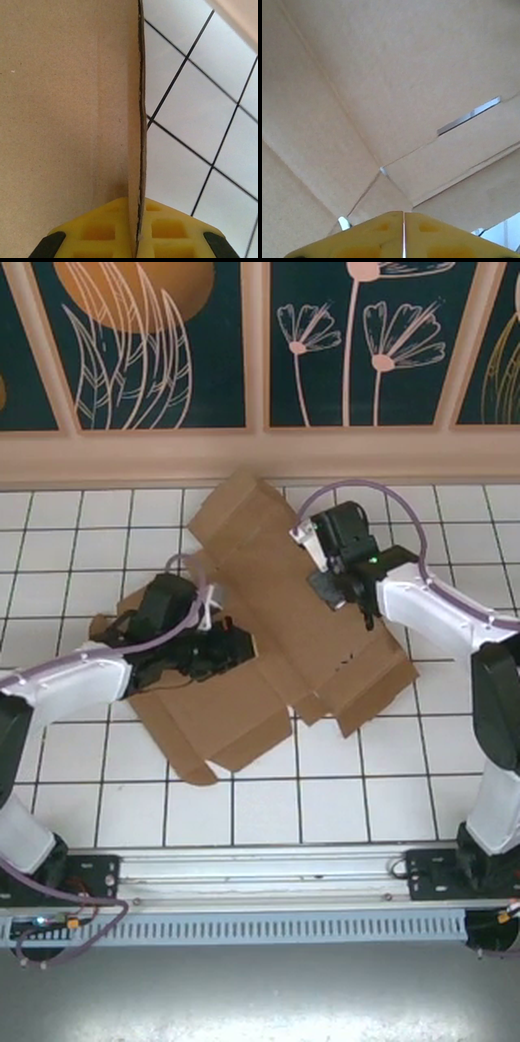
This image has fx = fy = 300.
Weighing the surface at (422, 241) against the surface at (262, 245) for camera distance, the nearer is the surface at (422, 241).
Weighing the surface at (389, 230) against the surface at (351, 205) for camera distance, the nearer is the surface at (389, 230).
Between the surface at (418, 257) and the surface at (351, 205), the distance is 0.148 m.
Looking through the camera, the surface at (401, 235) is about 0.075 m away.
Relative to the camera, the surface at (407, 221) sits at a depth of 0.083 m.
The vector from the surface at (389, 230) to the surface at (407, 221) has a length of 0.007 m.
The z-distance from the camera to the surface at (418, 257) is 0.066 m.
